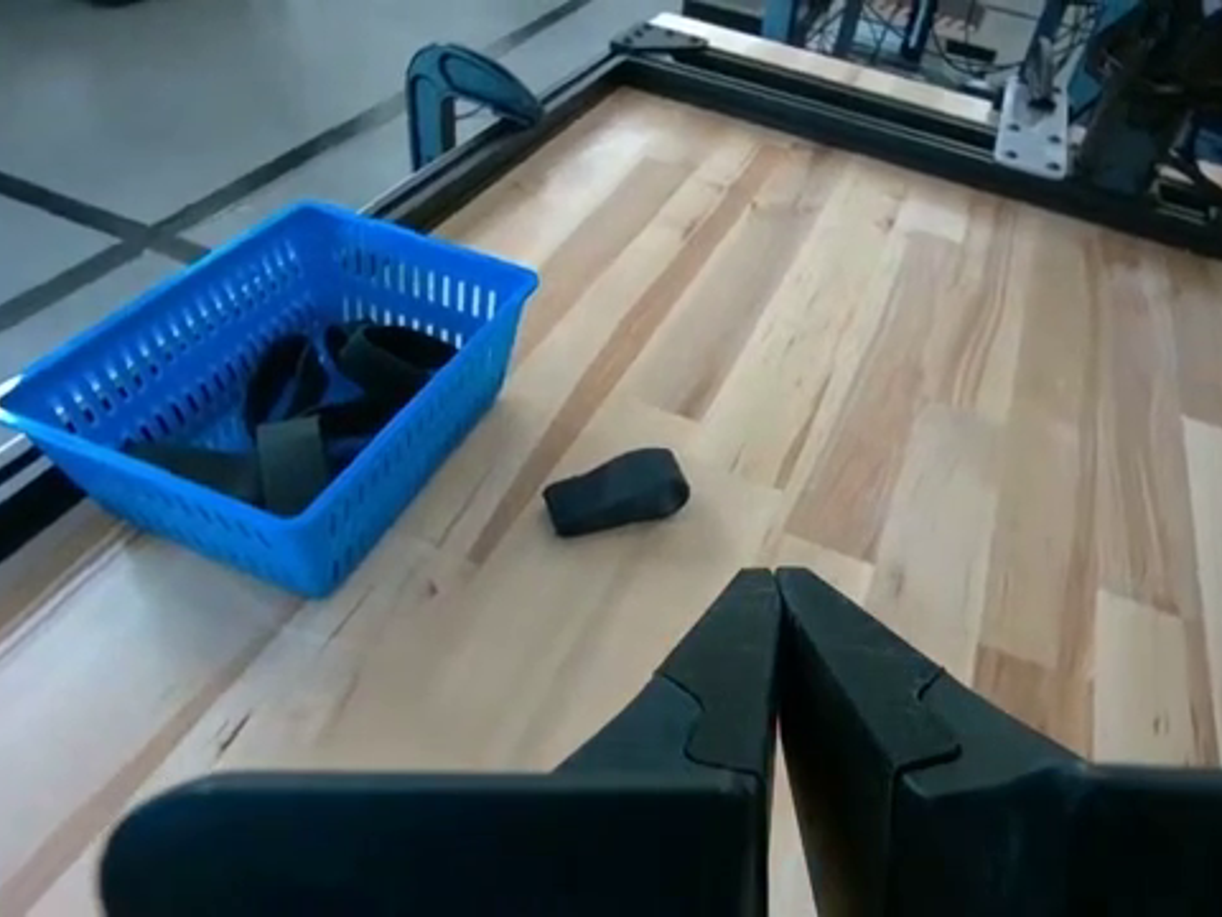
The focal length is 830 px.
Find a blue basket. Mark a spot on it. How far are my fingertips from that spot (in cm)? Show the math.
Where the fingertips would meet: at (781, 609), depth ≈ 11.0 cm
Blue basket: at (143, 383), depth ≈ 28.9 cm
Forward = object depth - fingertip depth = 28.9 - 11.0 = 17.9 cm
Right of the fingertips ≈ -20.9 cm
Down from the fingertips ≈ -4.8 cm
Distance = √(forward² + right² + down²) = √(17.9² + (-20.9)² + (-4.8)²) = 27.9 cm
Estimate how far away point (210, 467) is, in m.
0.283
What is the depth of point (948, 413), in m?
0.400
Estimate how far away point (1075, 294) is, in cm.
50.1
